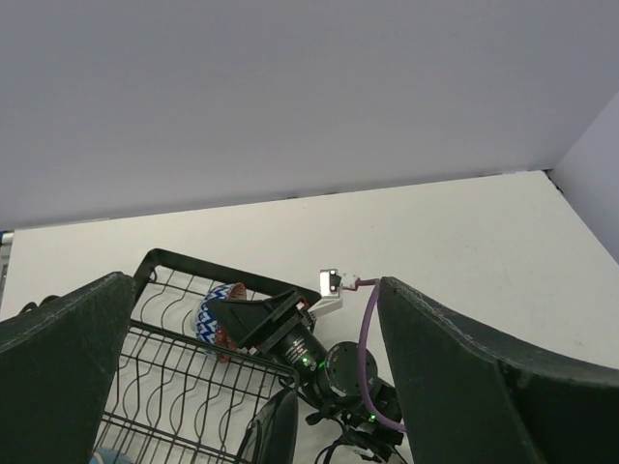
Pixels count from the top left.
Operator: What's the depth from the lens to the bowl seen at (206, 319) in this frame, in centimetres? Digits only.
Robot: 55.5
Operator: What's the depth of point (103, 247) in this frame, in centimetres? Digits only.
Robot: 71.4
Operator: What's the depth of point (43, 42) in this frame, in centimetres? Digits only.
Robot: 48.2
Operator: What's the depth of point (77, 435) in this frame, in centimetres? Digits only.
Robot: 10.2
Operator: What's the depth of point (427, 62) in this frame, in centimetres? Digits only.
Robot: 67.2
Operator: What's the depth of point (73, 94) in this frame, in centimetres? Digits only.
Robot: 54.7
